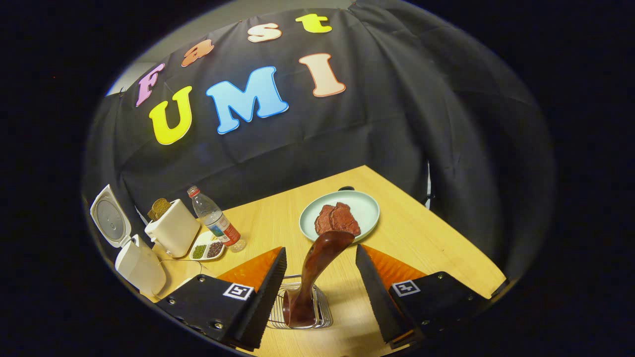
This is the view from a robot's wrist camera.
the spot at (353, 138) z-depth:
70.4 centimetres.
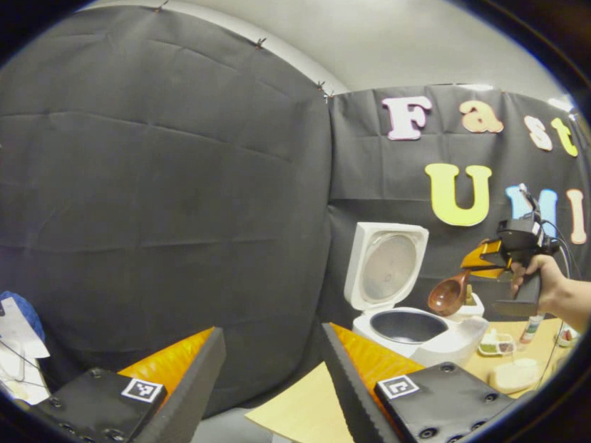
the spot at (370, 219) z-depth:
116.2 centimetres.
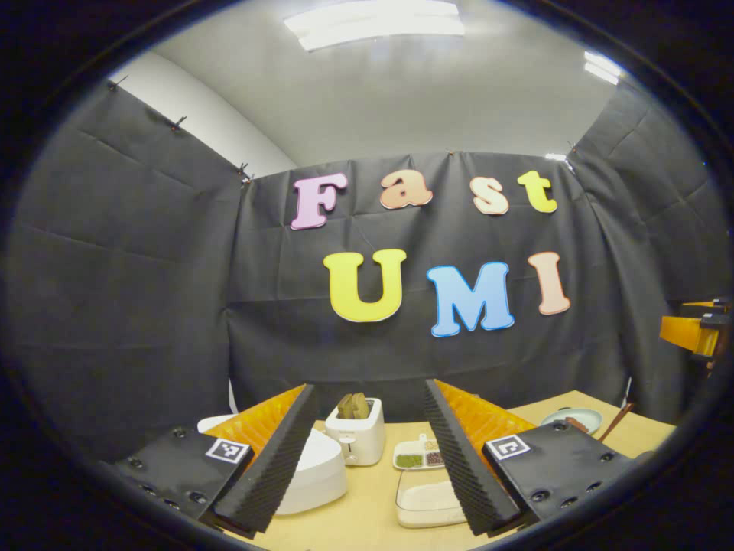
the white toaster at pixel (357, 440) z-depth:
50.1 centimetres.
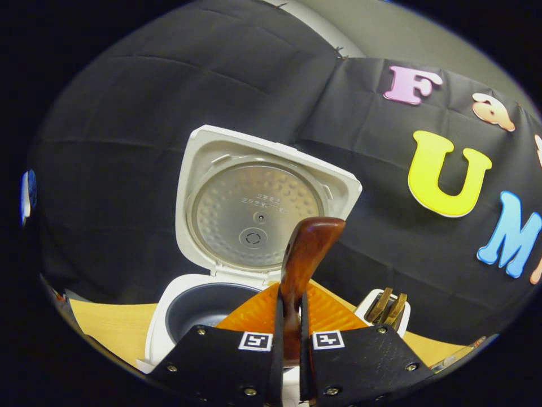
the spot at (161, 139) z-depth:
65.8 centimetres.
